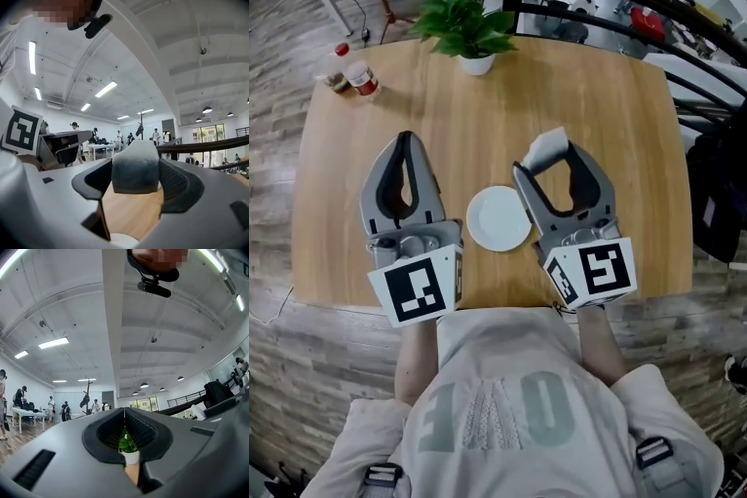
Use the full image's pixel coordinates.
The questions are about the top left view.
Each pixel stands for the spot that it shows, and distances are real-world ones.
spatial distance the point at 91,101 to the point at 120,85 - 9 ft.
camera-to-point at 74,107 distance - 15 ft.
the point at 91,101 depth (from camera) - 16 ft.
